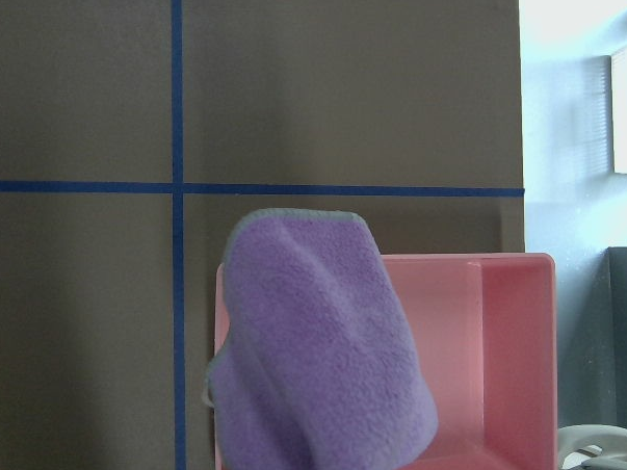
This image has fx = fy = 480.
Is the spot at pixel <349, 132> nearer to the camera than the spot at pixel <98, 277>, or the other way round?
The spot at pixel <98, 277>, by the look of it.
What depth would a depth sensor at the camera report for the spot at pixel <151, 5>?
Around 18.1 inches.
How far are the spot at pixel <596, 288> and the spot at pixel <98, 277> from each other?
66.4 inches
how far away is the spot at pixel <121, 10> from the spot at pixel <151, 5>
Roughly 1.1 inches.
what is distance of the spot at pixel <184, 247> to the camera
18.3 inches, roughly.
